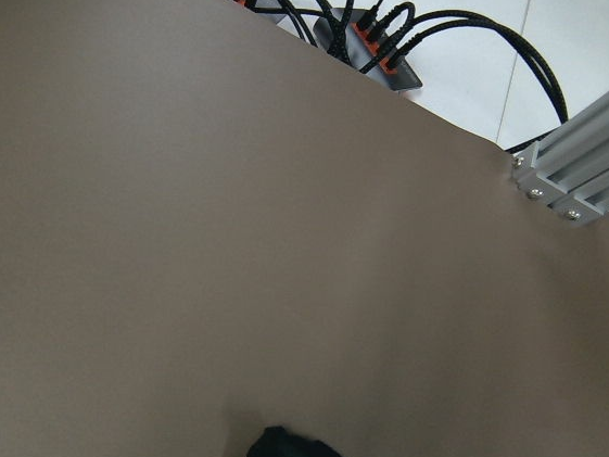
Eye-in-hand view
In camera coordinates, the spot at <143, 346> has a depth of 249mm.
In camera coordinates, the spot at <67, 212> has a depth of 263mm.
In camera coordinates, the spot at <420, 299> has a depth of 311mm.
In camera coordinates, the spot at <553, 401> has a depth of 311mm.
